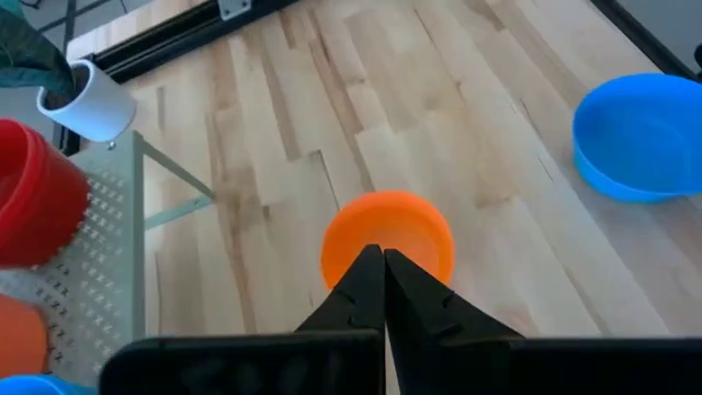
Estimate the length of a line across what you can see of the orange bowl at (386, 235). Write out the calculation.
Actual size ≈ 11.8 cm
Edge pixels: (322, 241), (452, 235)
Apparent size = √((452 - 322)² + (241 - 235)²) = 130 px
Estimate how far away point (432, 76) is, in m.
0.43
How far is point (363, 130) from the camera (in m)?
0.43
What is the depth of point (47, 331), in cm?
25.8
